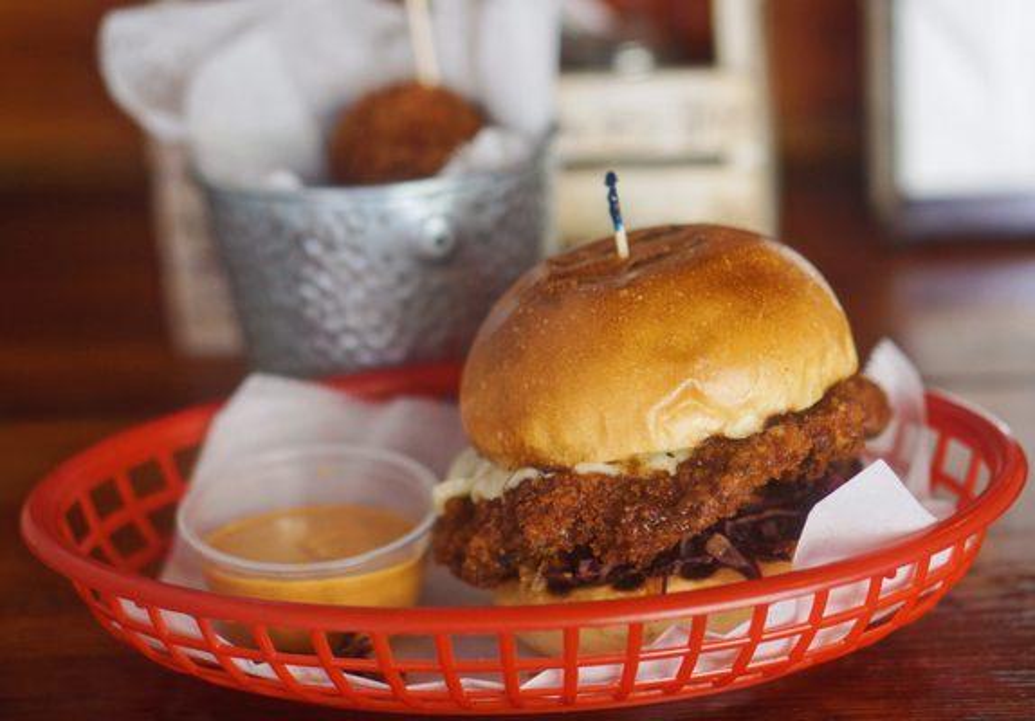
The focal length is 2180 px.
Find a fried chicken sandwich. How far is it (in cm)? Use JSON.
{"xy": [653, 420], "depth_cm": 52.3}
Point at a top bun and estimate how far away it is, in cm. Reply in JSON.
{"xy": [651, 348], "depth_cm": 52.8}
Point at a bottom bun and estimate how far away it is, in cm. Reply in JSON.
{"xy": [608, 593], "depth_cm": 52.5}
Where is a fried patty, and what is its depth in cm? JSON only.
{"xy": [653, 498], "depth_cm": 52.3}
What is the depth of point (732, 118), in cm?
84.2
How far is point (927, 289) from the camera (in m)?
0.862
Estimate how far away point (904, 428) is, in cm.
60.9
